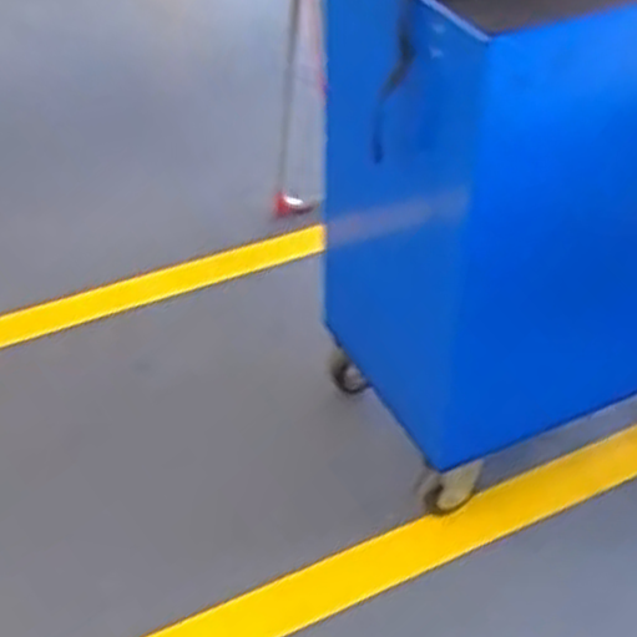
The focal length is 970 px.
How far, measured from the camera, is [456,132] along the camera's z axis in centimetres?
130.1

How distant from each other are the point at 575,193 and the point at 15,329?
1.24 metres

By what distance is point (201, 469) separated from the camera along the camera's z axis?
2.15 meters

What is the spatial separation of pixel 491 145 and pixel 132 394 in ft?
3.56

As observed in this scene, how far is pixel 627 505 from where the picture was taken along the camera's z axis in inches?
67.51

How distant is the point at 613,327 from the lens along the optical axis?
1.60 meters

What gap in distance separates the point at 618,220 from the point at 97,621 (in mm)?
1465

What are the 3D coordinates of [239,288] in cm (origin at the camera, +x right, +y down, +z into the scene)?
(-17.0, -6.4, 211.6)

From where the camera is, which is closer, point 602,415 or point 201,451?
point 602,415

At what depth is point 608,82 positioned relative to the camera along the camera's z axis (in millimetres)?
1281

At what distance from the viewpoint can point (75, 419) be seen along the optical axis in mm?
2134

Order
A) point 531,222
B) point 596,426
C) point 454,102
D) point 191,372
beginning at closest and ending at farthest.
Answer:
point 454,102
point 531,222
point 596,426
point 191,372

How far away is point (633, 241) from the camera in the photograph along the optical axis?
1.50 m

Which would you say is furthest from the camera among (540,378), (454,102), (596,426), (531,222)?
(596,426)

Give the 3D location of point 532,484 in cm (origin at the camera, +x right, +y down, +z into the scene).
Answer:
(38.9, 30.2, 175.2)

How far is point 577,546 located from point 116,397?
102.3 centimetres

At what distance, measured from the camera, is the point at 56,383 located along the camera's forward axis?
2.10m

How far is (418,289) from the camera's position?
5.367 feet

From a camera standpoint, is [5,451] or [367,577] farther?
[5,451]

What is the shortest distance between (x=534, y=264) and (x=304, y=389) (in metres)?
0.72

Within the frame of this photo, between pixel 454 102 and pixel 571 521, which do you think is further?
pixel 571 521

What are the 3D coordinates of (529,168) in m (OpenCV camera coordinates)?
(0.288, -0.204, 1.325)

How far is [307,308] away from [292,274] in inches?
3.52
